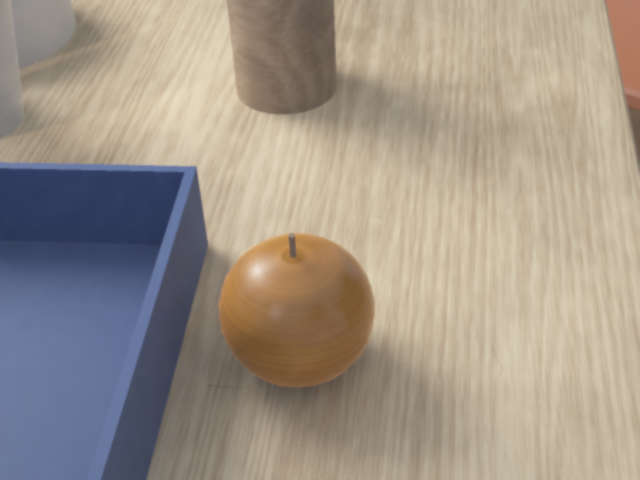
the surface at (192, 258) camera depth:
421 mm.
the surface at (326, 100) camera depth:
543 mm.
the surface at (268, 55) camera depth:
512 mm.
the surface at (134, 437) camera depth:
337 mm.
